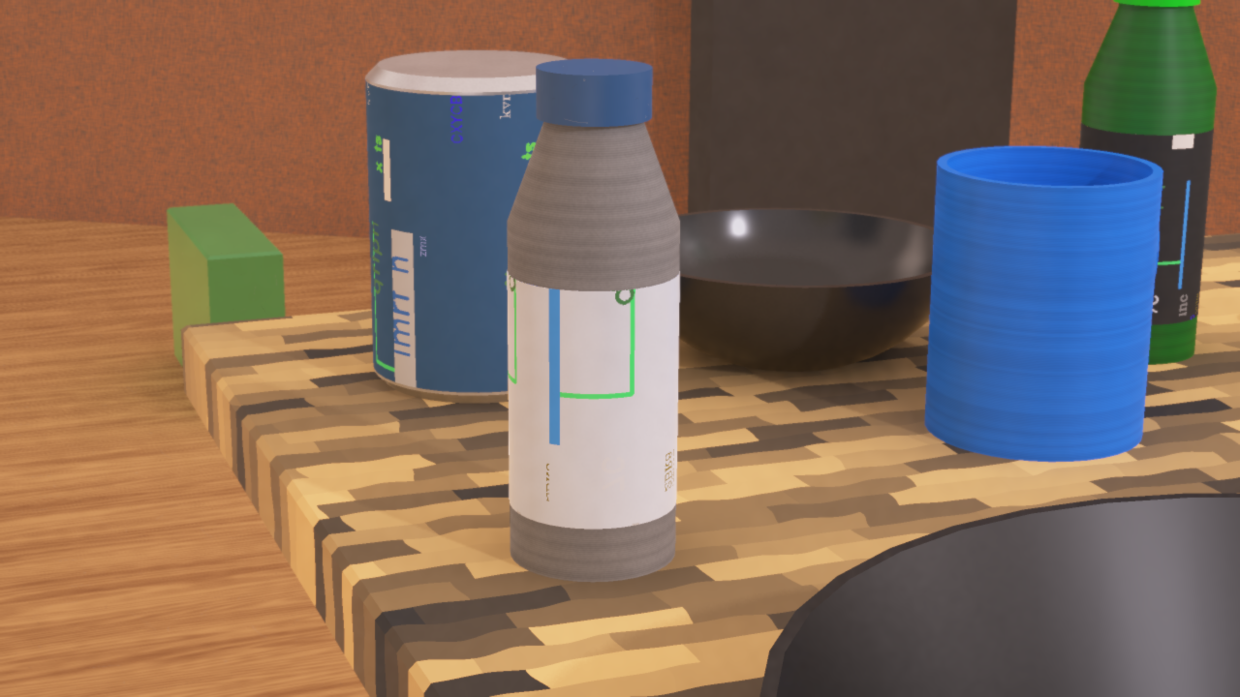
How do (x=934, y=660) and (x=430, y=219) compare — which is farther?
(x=430, y=219)

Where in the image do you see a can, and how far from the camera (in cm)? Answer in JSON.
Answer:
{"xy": [446, 215], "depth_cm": 68.1}

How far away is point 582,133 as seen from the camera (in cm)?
52.7

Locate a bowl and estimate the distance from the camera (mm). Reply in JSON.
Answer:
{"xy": [801, 312], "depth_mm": 700}

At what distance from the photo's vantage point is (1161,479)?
63.2 centimetres

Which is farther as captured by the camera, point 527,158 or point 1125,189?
point 527,158

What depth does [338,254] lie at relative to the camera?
352.8cm

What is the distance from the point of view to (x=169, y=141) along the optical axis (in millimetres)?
3681

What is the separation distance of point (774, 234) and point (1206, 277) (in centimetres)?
19.9

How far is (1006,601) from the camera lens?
0.463 m

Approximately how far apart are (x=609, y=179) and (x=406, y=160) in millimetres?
170

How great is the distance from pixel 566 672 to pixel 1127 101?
342mm

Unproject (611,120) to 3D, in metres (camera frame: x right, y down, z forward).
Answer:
(-0.002, -0.058, 0.525)

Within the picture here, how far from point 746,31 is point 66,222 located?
1.363 metres

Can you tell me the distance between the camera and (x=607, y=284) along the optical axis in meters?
0.529

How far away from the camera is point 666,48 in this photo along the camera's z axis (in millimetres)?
3438

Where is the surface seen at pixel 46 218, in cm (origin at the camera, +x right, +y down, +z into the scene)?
(-103.9, -23.6, 377.5)

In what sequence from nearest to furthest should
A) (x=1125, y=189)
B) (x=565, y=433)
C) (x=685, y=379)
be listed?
(x=565, y=433)
(x=1125, y=189)
(x=685, y=379)

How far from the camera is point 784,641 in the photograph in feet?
1.326
